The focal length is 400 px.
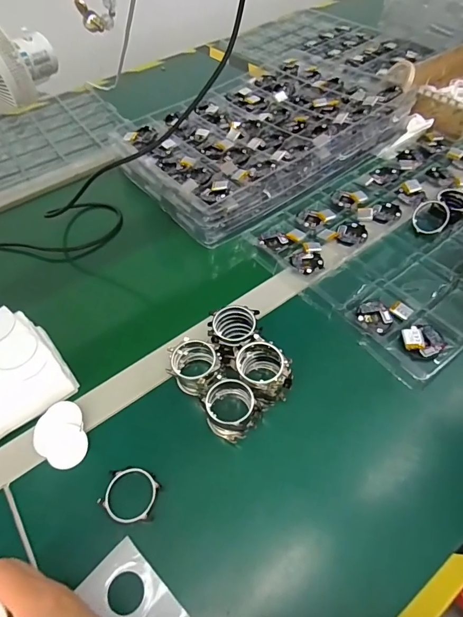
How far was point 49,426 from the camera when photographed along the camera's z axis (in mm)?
402

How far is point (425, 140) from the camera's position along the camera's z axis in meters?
0.689

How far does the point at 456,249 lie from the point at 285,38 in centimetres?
76.3

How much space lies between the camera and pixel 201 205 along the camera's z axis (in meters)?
0.530

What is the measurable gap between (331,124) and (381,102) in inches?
3.90

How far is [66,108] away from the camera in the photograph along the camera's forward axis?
2.778ft

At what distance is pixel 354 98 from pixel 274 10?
839 mm

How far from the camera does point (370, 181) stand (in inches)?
24.41

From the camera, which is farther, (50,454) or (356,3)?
(356,3)

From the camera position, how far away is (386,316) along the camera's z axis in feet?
1.521

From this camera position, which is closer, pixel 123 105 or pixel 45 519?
pixel 45 519

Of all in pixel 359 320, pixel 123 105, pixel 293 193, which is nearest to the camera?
pixel 359 320

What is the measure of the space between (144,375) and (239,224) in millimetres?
270

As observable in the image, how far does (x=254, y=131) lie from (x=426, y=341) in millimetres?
438

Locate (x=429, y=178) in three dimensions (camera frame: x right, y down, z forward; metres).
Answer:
(0.307, -0.201, 0.613)

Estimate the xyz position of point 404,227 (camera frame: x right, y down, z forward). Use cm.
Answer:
(24.3, -11.3, 55.6)

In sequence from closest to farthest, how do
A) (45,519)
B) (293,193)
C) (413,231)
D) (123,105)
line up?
(45,519)
(413,231)
(293,193)
(123,105)

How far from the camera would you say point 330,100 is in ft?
2.247

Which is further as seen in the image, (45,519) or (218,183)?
(218,183)

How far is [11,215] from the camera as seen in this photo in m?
0.654

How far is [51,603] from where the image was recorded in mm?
256

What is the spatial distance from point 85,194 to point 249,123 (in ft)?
1.001

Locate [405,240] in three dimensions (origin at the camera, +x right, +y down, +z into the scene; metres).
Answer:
(0.238, -0.094, 0.545)
